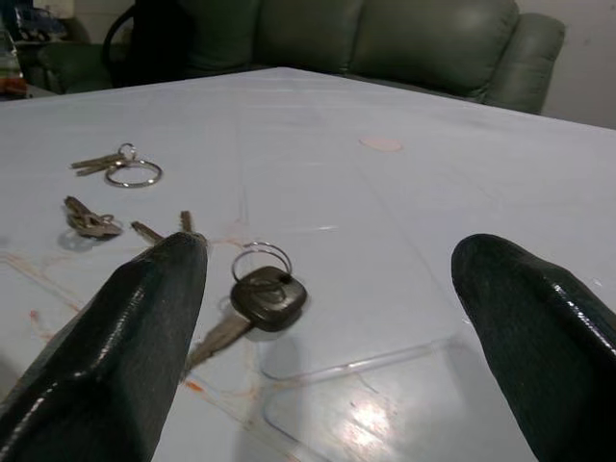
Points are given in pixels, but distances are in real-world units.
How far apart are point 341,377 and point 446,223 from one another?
6.48 inches

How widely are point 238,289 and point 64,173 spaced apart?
0.617ft

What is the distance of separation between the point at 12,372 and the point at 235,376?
0.265 feet

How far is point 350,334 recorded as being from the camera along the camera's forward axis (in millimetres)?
180

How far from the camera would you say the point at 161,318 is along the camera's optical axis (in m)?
0.070

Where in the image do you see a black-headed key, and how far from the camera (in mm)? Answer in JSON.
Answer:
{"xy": [258, 300], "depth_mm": 182}

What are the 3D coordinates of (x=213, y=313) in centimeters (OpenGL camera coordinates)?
(-4.5, -4.0, -18.1)

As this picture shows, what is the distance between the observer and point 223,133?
41.5 cm

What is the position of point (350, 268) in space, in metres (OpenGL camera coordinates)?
(0.024, -0.023, -0.224)

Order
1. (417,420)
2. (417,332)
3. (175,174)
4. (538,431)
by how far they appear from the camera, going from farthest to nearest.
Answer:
(175,174) → (417,332) → (417,420) → (538,431)

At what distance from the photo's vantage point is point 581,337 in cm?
6.2

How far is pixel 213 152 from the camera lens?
1.172 ft

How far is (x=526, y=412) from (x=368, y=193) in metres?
0.250

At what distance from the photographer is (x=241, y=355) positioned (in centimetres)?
16.3

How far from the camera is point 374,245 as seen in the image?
247 mm

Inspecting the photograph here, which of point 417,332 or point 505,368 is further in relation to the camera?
point 417,332

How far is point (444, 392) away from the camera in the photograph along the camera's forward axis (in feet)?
0.520

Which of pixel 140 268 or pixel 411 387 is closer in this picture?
pixel 140 268
